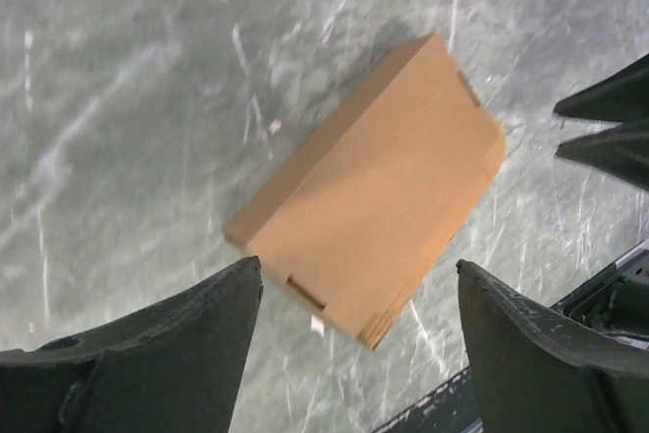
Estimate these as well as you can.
What advance is still needed to bring the fingertips level with the box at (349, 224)? (in centimeters) Round it. Spell it out.
eight centimetres
Check: the box lies to the left of the end effector? Reply YES or NO.
YES
